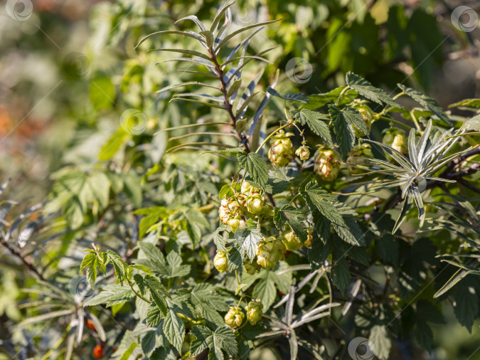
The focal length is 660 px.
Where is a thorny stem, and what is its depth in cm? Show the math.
Location: (230, 109)
Endpoints: (208, 49), (272, 205)
Size in pixels = √((272 - 208)² + (205 - 49)²) = 169 px
Real size ≈ 14.7 cm
Depth = focal length × real size / size in pixels = 660 × 14.7 / 169 = 57.4 cm
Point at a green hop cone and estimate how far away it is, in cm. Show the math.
Location: (281, 149)
Endpoints: (279, 166), (283, 130)
Size in pixels = √((283 - 279)² + (166 - 130)²) = 36 px
Real size ≈ 3.0 cm
Depth = focal length × real size / size in pixels = 660 × 3.0 / 36 = 55.0 cm
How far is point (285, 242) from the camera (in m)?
0.556
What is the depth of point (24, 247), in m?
0.759
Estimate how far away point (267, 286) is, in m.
0.602
